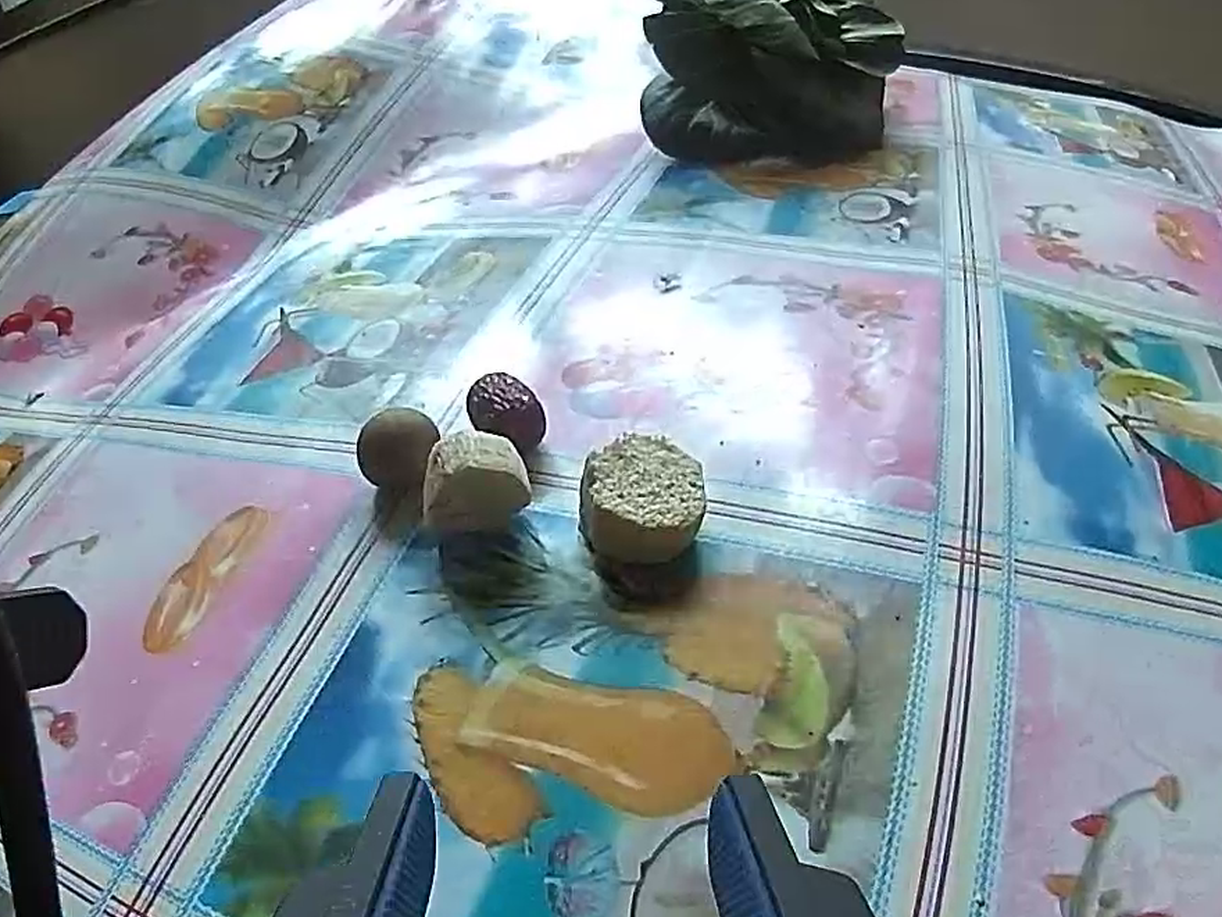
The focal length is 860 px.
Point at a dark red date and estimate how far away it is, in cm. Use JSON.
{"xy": [504, 407], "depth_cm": 22.8}
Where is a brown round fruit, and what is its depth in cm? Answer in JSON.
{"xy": [396, 445], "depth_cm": 22.3}
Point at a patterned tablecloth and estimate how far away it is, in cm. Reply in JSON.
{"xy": [1178, 681], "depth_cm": 16.0}
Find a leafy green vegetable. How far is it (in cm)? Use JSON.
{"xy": [761, 49], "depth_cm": 33.7}
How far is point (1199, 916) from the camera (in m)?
0.126
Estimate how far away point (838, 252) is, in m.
0.296
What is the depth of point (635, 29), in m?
0.458
